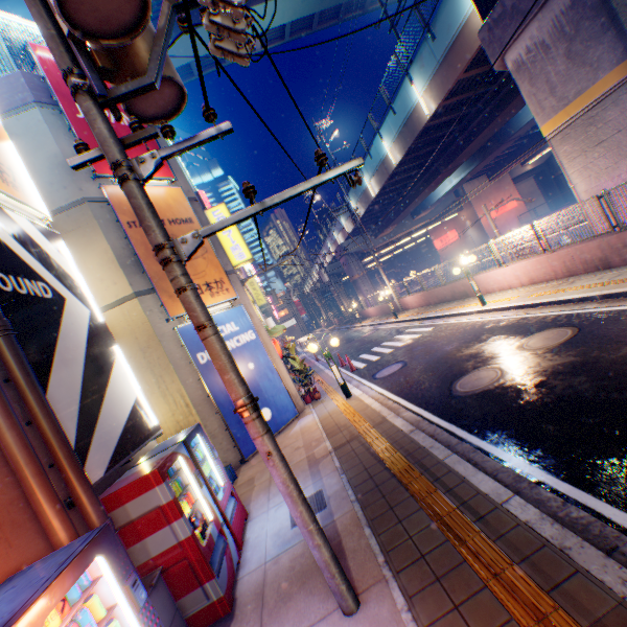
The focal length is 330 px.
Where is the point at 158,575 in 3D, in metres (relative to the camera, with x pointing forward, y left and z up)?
(3.93, 1.82, -3.07)

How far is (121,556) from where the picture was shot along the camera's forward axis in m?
2.97

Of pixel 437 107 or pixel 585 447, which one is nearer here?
pixel 585 447

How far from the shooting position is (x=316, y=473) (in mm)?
6819

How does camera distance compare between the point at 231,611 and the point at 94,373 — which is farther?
the point at 94,373

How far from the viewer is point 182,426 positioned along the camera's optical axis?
369 inches

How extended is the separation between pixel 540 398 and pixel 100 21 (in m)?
7.68

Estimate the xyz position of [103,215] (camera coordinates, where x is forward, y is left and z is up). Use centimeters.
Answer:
(973, 599, 279)

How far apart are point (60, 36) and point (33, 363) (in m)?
3.62

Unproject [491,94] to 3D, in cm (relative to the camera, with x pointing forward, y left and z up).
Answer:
(1738, -932, 1141)

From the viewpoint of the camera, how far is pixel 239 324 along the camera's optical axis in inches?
449

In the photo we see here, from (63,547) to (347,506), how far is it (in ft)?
12.0

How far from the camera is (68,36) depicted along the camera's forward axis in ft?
10.8

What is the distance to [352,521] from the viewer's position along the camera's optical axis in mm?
4760

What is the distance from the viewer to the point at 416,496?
4.56 m

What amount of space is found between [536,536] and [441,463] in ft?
6.17

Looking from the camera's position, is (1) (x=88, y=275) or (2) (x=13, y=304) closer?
(2) (x=13, y=304)

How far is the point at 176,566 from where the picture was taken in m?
4.20

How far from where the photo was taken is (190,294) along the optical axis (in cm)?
342

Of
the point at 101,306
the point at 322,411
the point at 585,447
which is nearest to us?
the point at 585,447

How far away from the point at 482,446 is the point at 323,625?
11.1ft

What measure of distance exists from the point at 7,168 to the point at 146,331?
4.68m

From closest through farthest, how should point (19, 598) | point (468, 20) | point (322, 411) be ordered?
1. point (19, 598)
2. point (322, 411)
3. point (468, 20)
